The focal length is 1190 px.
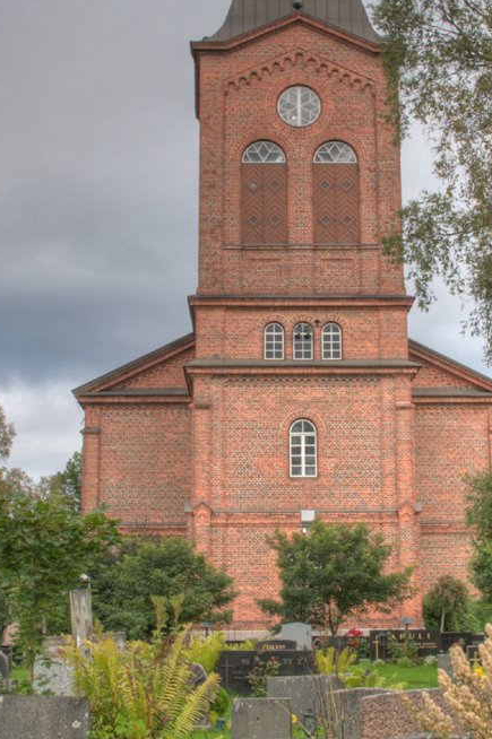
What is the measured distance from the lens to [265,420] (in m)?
34.0

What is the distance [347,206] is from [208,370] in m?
6.56

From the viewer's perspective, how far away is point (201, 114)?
3585 cm

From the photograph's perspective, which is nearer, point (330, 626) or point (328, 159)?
point (330, 626)

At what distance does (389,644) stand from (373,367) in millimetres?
9720

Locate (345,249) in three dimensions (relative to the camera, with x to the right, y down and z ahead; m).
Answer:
(2.96, -3.59, 35.11)

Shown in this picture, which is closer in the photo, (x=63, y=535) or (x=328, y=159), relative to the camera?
(x=63, y=535)

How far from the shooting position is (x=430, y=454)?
1445 inches

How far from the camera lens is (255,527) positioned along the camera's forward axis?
1315 inches

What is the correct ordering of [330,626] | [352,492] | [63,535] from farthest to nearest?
[352,492] → [330,626] → [63,535]

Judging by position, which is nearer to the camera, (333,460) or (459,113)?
(459,113)

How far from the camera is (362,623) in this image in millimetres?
31903

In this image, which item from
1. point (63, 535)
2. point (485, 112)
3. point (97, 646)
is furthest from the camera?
point (485, 112)

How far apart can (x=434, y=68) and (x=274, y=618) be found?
60.7 feet

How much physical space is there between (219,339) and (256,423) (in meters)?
2.66

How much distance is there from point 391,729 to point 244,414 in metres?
26.6

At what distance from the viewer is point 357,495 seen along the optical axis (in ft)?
110

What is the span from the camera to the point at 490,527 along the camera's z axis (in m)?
27.3

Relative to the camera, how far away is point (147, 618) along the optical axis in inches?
1059

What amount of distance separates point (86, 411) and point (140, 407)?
1688 mm

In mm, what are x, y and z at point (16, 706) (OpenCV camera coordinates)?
(-1675, 2464, 8908)

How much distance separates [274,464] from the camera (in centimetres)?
3379

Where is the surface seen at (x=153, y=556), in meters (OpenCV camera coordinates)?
(-2.22, 4.50, 28.97)
